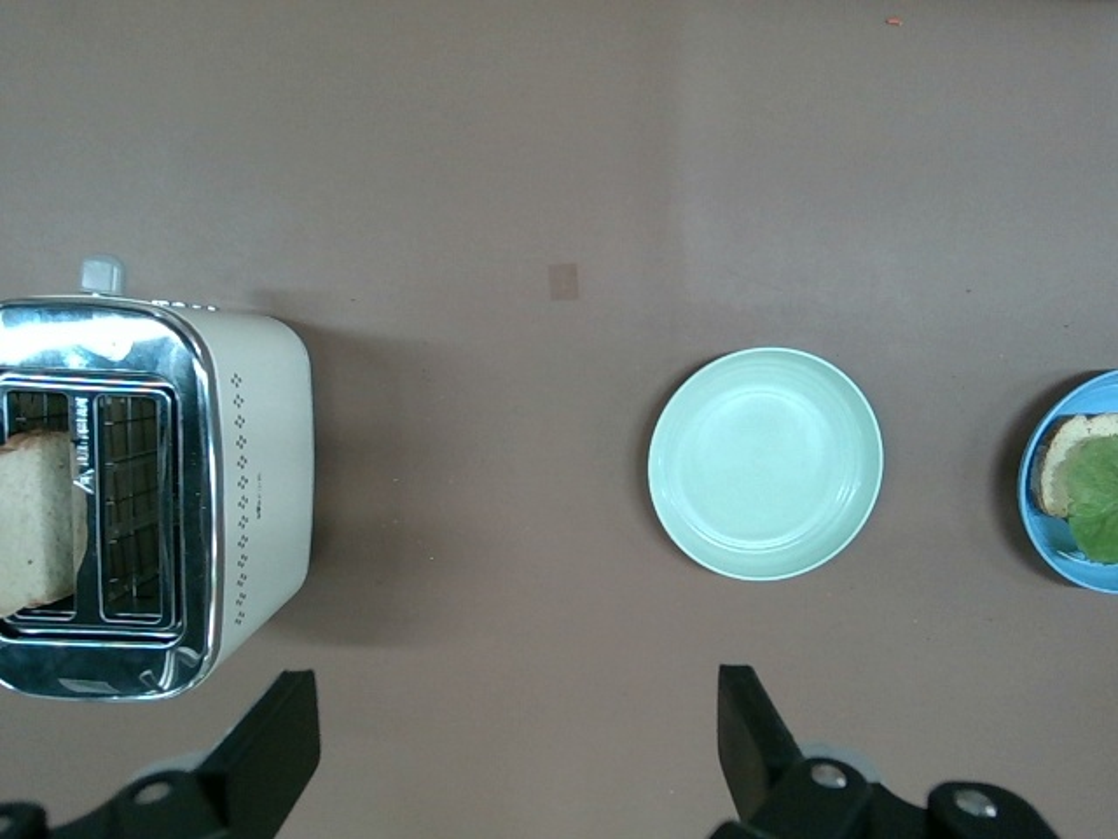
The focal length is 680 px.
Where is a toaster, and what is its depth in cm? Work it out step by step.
Location: (180, 401)
Opposite edges: (156, 301), (156, 698)
Apparent size = 698 - 301 = 397 px
True size: about 24.3 cm
Depth = focal length * true size / apparent size = 680 * 24.3 / 397 = 41.6 cm
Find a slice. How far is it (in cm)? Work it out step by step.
Location: (41, 528)
Opposite edges: (42, 432), (42, 603)
Apparent size = 603 - 432 = 171 px
True size: about 10.3 cm
Depth = focal length * true size / apparent size = 680 * 10.3 / 171 = 41.0 cm
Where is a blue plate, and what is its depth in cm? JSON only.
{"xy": [1076, 567], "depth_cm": 58.5}
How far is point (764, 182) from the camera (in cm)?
56.4
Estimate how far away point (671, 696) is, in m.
0.61
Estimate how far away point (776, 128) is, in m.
0.56
